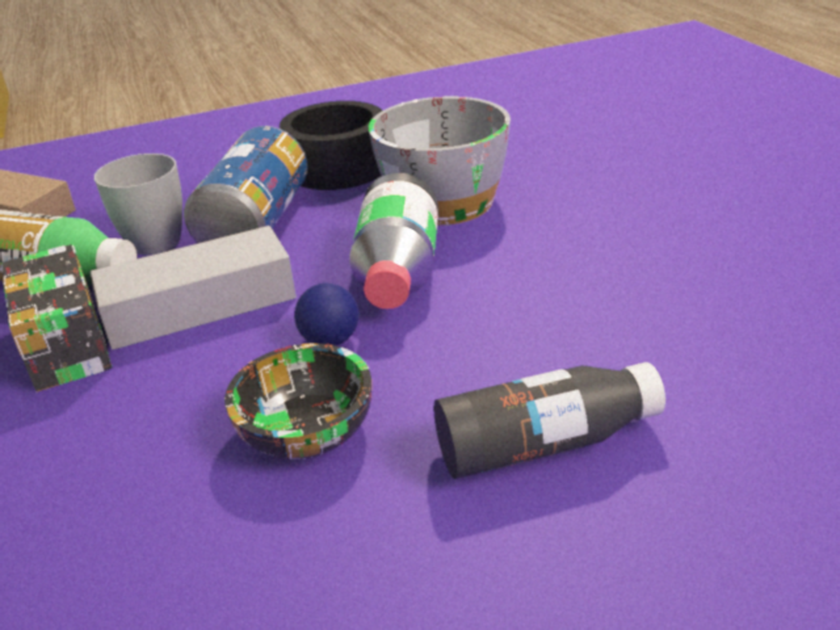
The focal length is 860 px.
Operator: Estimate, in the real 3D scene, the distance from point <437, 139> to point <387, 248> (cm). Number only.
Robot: 21.3
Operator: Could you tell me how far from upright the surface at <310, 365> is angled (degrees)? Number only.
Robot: 17
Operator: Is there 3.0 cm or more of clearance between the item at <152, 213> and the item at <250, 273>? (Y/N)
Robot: Y
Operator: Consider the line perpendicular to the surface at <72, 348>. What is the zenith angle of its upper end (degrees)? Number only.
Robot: 90
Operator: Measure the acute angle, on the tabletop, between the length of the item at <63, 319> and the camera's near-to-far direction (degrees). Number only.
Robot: 23
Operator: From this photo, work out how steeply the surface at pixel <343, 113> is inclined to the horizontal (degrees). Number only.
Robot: 90
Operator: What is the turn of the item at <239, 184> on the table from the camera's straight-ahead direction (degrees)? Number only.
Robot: 13
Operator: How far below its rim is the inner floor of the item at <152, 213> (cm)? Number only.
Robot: 6.3
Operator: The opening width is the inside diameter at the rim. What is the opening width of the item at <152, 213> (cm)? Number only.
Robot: 6.1
